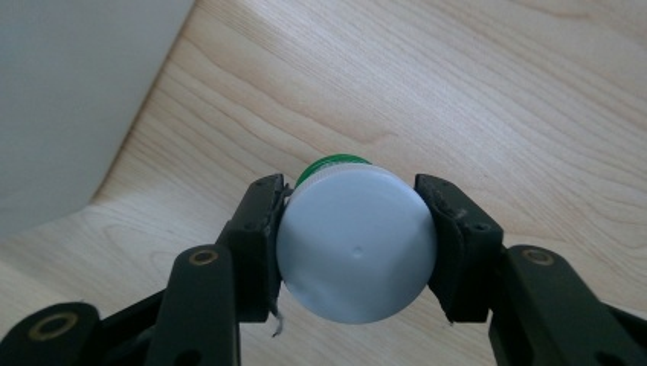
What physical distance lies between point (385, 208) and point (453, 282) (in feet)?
0.077

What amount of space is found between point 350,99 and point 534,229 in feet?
0.395

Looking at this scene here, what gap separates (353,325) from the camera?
18.9 centimetres

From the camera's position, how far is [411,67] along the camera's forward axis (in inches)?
6.48

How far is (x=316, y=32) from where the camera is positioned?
0.163 metres

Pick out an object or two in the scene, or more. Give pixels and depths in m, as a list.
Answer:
- bottle (354, 244): 0.084 m

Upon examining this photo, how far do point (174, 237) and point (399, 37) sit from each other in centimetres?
15.9

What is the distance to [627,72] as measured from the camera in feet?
0.530

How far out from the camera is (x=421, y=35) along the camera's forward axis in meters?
0.162

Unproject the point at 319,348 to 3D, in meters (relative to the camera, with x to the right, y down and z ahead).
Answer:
(-0.001, 0.096, 0.192)

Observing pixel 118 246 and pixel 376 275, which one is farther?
pixel 118 246

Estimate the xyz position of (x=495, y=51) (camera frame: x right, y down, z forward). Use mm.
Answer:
(85, -65, 162)

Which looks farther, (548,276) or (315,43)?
(315,43)

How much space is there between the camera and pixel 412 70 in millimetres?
165

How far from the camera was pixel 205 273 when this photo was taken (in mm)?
66

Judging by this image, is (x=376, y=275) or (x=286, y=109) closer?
(x=376, y=275)

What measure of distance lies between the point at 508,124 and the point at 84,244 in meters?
0.239

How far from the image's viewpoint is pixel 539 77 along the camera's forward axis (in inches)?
6.43
